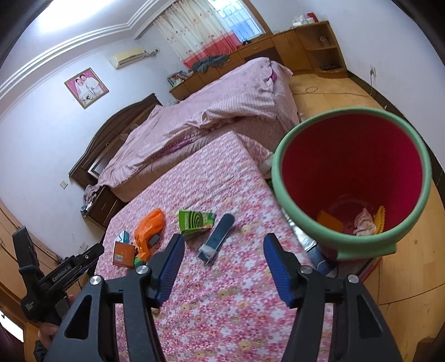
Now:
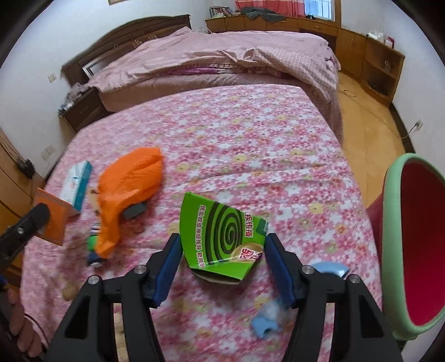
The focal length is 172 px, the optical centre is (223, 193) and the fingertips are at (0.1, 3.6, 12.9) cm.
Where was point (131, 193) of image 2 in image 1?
[149, 228]
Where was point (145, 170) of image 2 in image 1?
[154, 218]
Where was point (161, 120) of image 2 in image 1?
[159, 194]
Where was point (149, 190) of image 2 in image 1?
[159, 227]
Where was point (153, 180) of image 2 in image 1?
[159, 222]
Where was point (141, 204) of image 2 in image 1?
[157, 235]
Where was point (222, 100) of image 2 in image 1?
[186, 168]
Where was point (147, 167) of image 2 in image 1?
[155, 217]
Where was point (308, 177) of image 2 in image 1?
[223, 188]
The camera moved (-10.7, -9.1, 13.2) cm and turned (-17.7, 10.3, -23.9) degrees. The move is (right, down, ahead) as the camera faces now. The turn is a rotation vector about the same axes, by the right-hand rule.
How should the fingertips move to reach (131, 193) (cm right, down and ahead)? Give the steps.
Match in image 1: (149, 228)
Lens distortion: noticeable, but triangulation still works here
Without the rotation = (149, 228) rotated by (17.7, -10.3, 23.9) degrees = (111, 133)
Disparity in y = 133 - 193 = -60 px
Pixels from centre = 133 - 193 = -60 px
Depth = (focal length * move down - pixels from centre * move ahead) / disparity = (172 * (-9.1) - (-60) * 13.2) / (-60) = (-1565.2 - (-792)) / (-60) = -773.2 / (-60) = 12.9 cm
Right of the camera: about -7.7 cm
Down from the camera: about 0.0 cm
From the fingertips = (right, down, depth) - fingertips = (-7.7, 0.0, 12.9) - (0.1, 3.6, 12.9) = (-7.8, -3.6, 0.0) cm
Is that point where the fingertips would close? no
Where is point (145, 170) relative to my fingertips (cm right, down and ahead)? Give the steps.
Match in image 1: (154, 218)
Lens distortion: small
Without the rotation = (154, 218) rotated by (17.7, -10.3, 23.9) degrees = (119, 124)
Disparity in y = 124 - 170 = -46 px
Pixels from centre = 124 - 193 = -69 px
Depth = (focal length * move down - pixels from centre * move ahead) / disparity = (172 * (-9.1) - (-69) * 13.2) / (-46) = (-1565.2 - (-910.8)) / (-46) = -654.4 / (-46) = 14.2 cm
Right of the camera: about -7.0 cm
Down from the camera: about -2.2 cm
From the fingertips = (right, down, depth) - fingertips = (-7.0, -2.2, 14.2) - (0.1, 3.6, 12.9) = (-7.1, -5.8, 1.3) cm
Is that point where the fingertips would close? no
